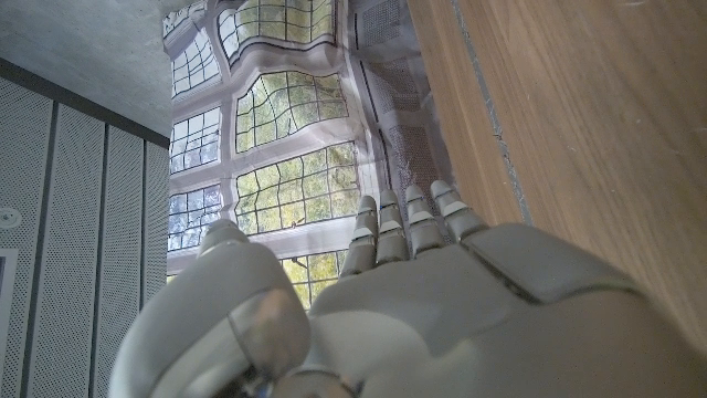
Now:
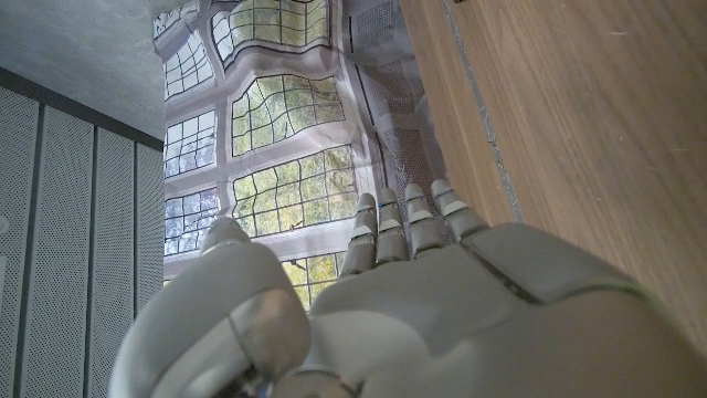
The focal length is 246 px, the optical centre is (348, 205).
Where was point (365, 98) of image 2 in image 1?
[369, 95]
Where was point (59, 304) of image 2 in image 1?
[67, 297]
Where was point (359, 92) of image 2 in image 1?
[363, 88]
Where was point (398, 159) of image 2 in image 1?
[402, 157]
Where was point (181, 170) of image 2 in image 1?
[186, 167]
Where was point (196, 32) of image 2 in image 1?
[203, 30]
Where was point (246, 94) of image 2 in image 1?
[251, 91]
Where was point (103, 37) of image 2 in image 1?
[114, 36]
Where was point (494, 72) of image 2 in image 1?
[500, 61]
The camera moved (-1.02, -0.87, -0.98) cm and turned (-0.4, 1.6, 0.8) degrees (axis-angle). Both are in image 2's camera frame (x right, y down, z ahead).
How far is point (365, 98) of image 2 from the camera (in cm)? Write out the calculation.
Same point in image 1: (369, 95)
Lens distortion: small, but non-square pixels can throw off triangulation
Estimated depth ≈ 62.8 cm
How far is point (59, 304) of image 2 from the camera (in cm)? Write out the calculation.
Same point in image 1: (67, 297)
Lens distortion: small, but non-square pixels can throw off triangulation
Estimated depth ≈ 102.2 cm
